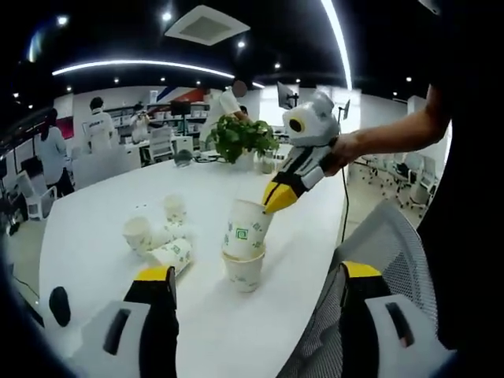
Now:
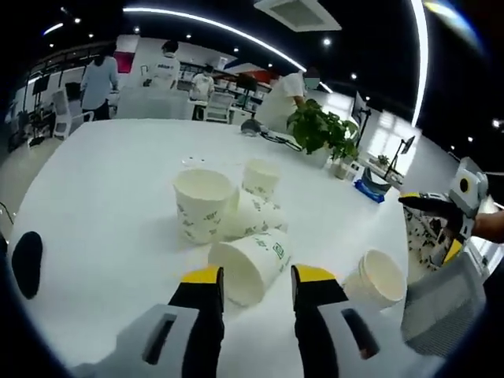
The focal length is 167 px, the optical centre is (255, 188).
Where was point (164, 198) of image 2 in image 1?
[125, 241]
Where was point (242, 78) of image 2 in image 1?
[174, 106]
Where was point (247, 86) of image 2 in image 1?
[182, 111]
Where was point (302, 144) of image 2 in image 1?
[225, 157]
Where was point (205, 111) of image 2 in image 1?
[150, 150]
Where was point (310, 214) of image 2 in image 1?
[225, 218]
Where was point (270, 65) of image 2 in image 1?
[198, 83]
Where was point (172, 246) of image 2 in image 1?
[133, 266]
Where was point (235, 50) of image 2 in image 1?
[162, 79]
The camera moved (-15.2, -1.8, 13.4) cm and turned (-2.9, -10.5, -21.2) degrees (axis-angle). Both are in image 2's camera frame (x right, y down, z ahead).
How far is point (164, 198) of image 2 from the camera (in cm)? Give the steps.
Match in image 1: (125, 241)
Lens distortion: too large to triangulate
Depth by eye: about 26.7 cm
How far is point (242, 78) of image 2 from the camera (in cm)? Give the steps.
Match in image 1: (174, 106)
Lens distortion: too large to triangulate
Depth by eye: about 345.7 cm
